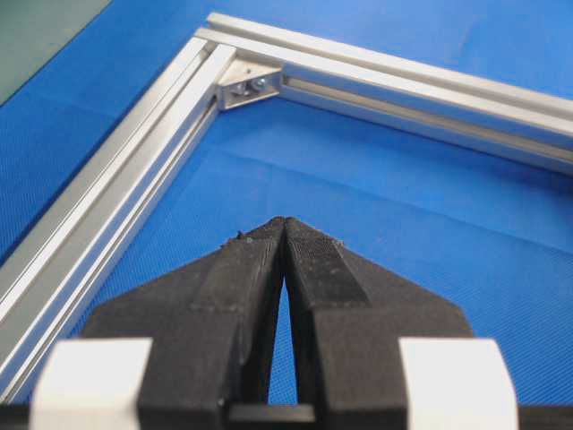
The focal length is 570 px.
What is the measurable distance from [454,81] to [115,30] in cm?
22.3

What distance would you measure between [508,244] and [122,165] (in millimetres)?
191

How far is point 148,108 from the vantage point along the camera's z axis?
0.995 feet

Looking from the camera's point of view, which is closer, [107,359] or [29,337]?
[107,359]

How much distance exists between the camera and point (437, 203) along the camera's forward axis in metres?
0.29

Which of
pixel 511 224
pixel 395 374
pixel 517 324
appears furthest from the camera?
pixel 511 224

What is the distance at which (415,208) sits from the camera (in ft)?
0.94

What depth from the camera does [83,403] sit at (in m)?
0.06

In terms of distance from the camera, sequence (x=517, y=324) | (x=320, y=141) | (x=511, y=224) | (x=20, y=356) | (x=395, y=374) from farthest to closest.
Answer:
(x=320, y=141) → (x=511, y=224) → (x=517, y=324) → (x=20, y=356) → (x=395, y=374)

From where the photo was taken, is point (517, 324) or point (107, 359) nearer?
point (107, 359)

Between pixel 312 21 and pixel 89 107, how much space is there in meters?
0.16

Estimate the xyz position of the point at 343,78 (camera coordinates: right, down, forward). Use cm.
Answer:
(3.7, -7.3, 31.3)

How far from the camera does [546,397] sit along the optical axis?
0.742 feet

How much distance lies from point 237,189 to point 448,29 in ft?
0.66

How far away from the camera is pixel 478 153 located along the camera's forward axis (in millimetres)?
312

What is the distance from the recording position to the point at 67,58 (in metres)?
0.36

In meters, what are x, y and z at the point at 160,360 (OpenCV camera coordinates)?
(-0.013, 0.017, 0.066)

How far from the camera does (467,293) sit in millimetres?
256

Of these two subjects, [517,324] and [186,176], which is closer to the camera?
[517,324]

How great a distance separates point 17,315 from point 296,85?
0.19 m

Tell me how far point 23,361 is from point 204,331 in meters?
0.18

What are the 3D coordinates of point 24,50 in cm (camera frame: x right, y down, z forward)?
(-16.1, -10.2, 36.1)

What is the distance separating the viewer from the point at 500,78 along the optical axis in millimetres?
355
